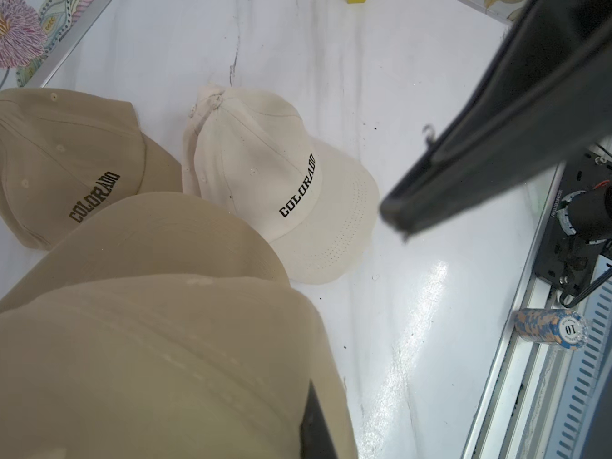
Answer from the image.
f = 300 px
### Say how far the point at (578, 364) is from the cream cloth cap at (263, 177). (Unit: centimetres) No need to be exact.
~46 centimeters.

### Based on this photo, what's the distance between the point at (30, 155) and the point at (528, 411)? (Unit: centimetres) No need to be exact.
~63 centimeters.

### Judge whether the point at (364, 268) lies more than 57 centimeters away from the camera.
Nope.

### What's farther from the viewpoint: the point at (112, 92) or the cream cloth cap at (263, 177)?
The point at (112, 92).

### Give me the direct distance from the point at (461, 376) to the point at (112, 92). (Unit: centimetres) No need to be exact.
~59 centimeters.

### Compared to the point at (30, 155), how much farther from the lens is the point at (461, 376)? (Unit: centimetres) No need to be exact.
~10 centimeters.

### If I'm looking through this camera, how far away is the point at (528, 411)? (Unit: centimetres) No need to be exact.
~40 centimeters.

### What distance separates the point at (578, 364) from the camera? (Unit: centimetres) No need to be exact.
~41 centimeters.

